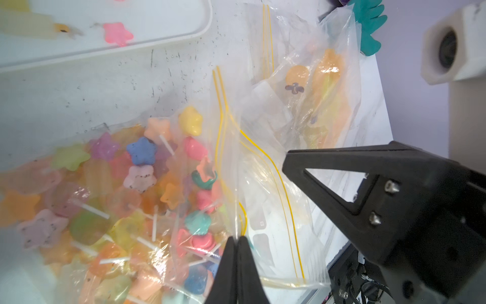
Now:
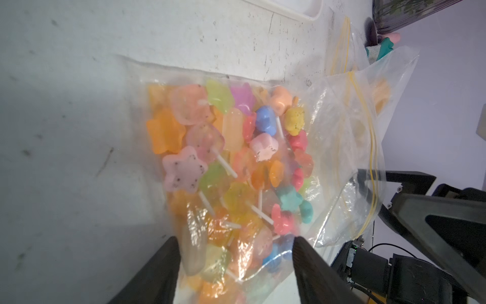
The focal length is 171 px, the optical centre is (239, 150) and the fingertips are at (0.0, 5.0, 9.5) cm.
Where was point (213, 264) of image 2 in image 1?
[106, 295]
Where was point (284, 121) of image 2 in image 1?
[173, 140]
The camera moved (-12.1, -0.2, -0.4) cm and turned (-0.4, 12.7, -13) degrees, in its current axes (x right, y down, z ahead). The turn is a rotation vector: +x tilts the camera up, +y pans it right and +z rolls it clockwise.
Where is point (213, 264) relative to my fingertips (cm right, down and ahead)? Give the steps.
In image 1: (106, 295)
Lens distortion: small
With the camera's turn undone = (106, 295) rotated by (0.4, -12.7, 13) degrees = (-9, 285)
Shift in x = -9 - 213 = -222 px
Pixels from centre = -9 - 239 = -248 px
Depth = (focal length × move right - pixels from centre × move ahead) / shift = (171 × (-12.1) - (-248) × (-0.4)) / (-222) = (-2069.1 - 99.2) / (-222) = -2168.3 / (-222) = 9.8 cm
Right of the camera ≈ -1.5 cm
Down from the camera ≈ 6.1 cm
Offset = (right, down, depth) - fingertips = (-1.5, 6.1, 9.8) - (0.0, 5.0, 9.5) = (-1.5, 1.1, 0.3) cm
Between the fingers? maybe
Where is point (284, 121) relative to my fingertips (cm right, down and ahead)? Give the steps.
In image 1: (173, 140)
Lens distortion: small
With the camera's turn undone = (173, 140) rotated by (0.4, -12.7, 13) degrees = (130, 117)
Shift in x = 130 - 284 = -154 px
Pixels from centre = 130 - 239 = -109 px
Depth = (focal length × move right - pixels from centre × move ahead) / shift = (171 × (-12.1) - (-109) × (-0.4)) / (-154) = (-2069.1 - 43.6) / (-154) = -2112.7 / (-154) = 13.7 cm
Right of the camera = (x - centre x) × depth / focal length = (284 - 239) × 13.7 / 171 = 3.6 cm
Down from the camera = (y - centre y) × depth / focal length = (121 - 150) × 13.7 / 171 = -2.3 cm
Offset = (right, down, depth) - fingertips = (3.6, -2.3, 13.7) - (0.0, 5.0, 9.5) = (3.6, -7.3, 4.2) cm
Between the fingers? no
